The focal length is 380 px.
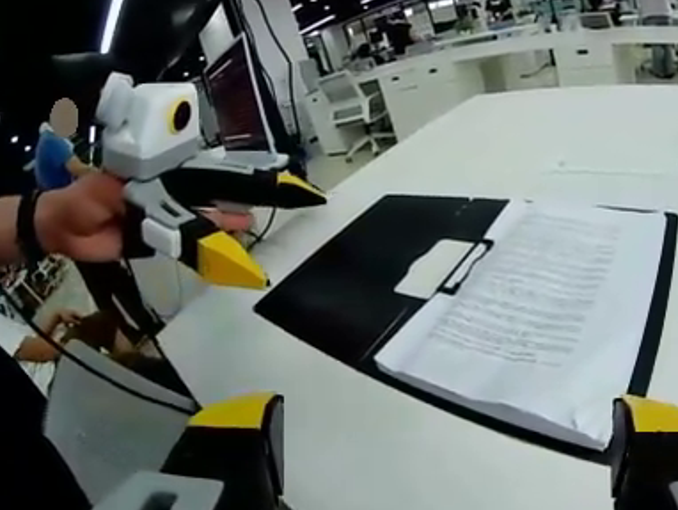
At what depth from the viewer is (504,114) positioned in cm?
85.4

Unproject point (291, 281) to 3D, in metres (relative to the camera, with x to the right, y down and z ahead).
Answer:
(-0.072, 0.040, 0.563)

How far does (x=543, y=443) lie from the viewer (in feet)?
0.690

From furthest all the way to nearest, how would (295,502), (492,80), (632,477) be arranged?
(492,80), (295,502), (632,477)

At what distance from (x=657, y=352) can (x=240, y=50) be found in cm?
73.5

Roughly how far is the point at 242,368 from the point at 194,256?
0.251 m

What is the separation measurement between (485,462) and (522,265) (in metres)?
0.214

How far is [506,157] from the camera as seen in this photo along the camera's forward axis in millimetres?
620

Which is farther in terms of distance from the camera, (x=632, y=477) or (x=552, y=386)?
(x=552, y=386)

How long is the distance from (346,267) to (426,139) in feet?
1.715

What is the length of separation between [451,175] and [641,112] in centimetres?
46.3

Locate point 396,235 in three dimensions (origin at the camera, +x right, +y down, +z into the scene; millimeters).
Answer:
(84, -28, 543)

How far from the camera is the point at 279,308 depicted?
0.513 m

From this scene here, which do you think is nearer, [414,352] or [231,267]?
[231,267]

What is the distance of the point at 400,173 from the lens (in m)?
0.761

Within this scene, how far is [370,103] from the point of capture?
3213mm

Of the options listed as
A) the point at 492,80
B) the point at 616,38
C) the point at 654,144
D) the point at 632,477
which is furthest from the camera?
the point at 492,80

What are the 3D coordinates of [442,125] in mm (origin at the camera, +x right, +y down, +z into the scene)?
(272, -356, 955)

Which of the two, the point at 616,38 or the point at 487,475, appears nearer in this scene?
the point at 487,475

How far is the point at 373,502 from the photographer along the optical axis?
0.235 meters

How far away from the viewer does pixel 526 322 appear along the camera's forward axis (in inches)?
11.56

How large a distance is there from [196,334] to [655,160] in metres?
0.767

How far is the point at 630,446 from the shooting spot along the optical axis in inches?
3.22
